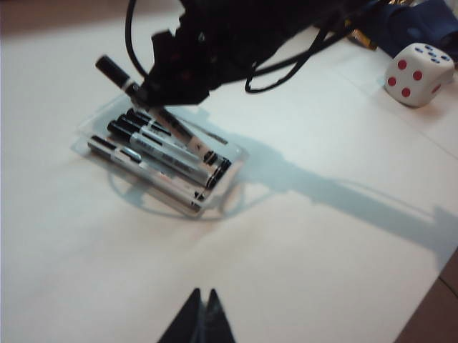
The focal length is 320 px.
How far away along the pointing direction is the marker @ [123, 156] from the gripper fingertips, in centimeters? 25.1 cm.
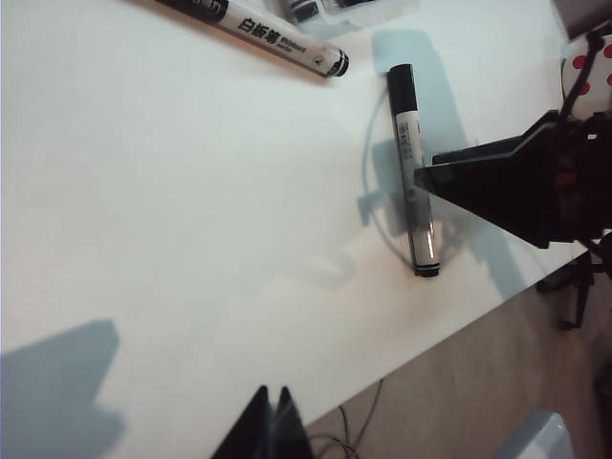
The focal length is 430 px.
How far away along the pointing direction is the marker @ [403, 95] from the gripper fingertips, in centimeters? 23.3 cm.
